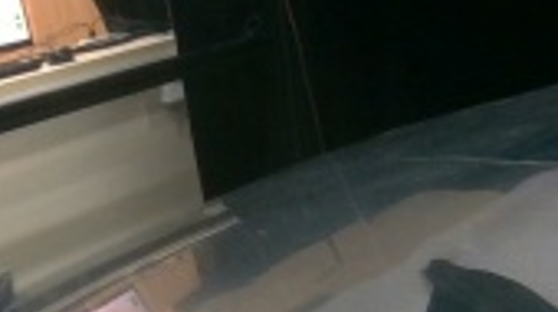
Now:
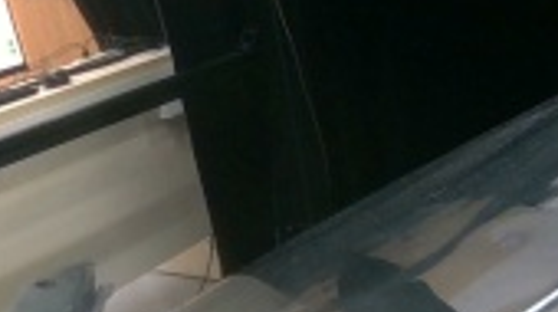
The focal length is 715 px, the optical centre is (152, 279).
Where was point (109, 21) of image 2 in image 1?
[117, 2]
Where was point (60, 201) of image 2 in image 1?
[56, 178]
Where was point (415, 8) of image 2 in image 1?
[420, 6]
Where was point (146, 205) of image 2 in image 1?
[142, 188]
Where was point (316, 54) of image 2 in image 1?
[320, 46]
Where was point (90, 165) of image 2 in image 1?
[88, 144]
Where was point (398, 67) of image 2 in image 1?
[401, 64]
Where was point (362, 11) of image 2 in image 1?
[368, 6]
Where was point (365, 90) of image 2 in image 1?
[367, 86]
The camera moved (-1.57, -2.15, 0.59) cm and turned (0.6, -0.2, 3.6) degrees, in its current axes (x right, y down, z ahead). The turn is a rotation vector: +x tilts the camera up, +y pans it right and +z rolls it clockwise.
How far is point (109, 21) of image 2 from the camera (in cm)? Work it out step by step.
Match in image 1: (117, 2)
Lens distortion: small
Corrected for the turn = (117, 2) rotated by (-0.6, 0.2, -3.6) degrees = (103, 13)
Disparity in y = 13 − 21 = -8 px, too small to triangulate
Depth ≈ 200.3 cm
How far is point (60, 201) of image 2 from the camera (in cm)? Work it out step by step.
Match in image 1: (56, 178)
Lens distortion: small
Corrected for the turn = (56, 178) rotated by (-0.6, 0.2, -3.6) degrees = (53, 192)
Disparity in y = 192 − 201 = -9 px, too small to triangulate
Depth ≈ 156.0 cm
